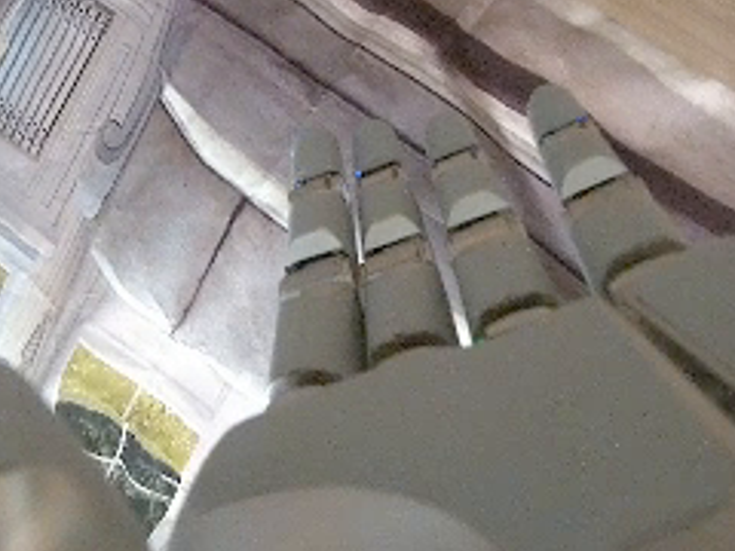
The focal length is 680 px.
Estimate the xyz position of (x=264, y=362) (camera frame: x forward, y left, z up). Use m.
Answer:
(0.646, 0.097, -0.072)

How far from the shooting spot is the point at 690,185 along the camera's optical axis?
1.955 ft

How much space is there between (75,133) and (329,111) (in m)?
0.34

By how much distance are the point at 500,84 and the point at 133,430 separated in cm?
47.3

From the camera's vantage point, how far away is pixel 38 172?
0.78 metres

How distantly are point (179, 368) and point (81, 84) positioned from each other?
1.100 ft

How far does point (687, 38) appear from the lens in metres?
0.53

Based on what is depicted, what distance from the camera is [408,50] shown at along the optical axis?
0.61 m

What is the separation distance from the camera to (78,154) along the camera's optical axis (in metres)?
0.76

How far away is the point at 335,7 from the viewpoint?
623mm

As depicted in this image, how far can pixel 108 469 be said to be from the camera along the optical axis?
0.76 meters

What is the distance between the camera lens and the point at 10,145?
779 mm

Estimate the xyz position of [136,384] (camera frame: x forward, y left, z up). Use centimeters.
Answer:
(67.8, 22.9, -9.6)

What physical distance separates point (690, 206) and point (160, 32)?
0.53 m

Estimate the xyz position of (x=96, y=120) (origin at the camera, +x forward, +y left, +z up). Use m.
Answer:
(0.757, 0.312, 0.164)

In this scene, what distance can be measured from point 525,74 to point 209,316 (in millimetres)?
357

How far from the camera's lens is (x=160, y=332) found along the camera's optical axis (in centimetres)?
66.0
